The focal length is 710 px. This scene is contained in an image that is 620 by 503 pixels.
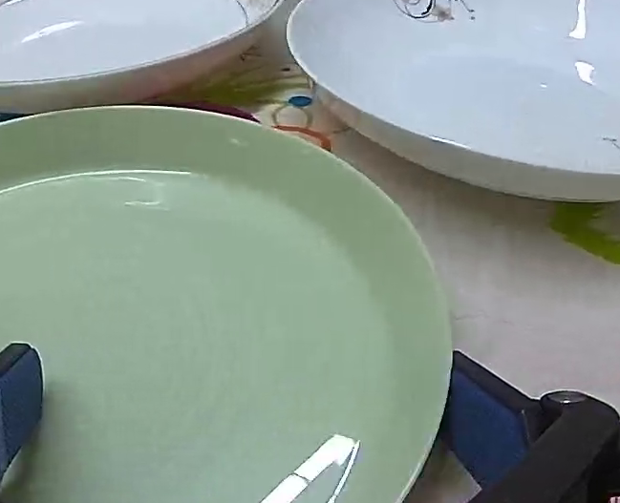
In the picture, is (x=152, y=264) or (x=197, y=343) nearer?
(x=197, y=343)

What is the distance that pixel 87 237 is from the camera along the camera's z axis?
0.20 meters

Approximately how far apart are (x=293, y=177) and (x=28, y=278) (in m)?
0.08

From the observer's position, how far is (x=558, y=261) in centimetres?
20.2

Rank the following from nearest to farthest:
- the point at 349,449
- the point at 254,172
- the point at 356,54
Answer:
the point at 349,449 → the point at 254,172 → the point at 356,54

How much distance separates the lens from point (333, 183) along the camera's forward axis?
0.20 meters

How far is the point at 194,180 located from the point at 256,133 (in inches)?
0.99

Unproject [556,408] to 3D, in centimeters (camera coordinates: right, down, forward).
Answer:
(3.6, 2.3, 9.8)

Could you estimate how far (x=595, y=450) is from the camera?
0.08 meters

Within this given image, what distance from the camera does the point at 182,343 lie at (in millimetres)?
174

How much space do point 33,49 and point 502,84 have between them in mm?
211

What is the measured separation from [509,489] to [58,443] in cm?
10.9

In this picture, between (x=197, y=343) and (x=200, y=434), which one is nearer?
(x=200, y=434)

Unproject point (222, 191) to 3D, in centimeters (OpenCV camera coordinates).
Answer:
(-2.7, -1.8, 21.5)

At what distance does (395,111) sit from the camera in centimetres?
26.6

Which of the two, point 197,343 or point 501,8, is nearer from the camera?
point 197,343

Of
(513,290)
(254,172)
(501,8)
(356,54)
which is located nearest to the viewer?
(513,290)

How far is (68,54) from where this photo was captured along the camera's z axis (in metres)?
0.30

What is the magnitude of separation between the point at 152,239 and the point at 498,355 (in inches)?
3.98

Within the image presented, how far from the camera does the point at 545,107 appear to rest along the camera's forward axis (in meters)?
0.27

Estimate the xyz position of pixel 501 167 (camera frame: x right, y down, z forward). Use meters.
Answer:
(0.052, -0.022, 0.190)

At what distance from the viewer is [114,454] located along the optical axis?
0.480ft

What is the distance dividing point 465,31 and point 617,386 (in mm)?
197
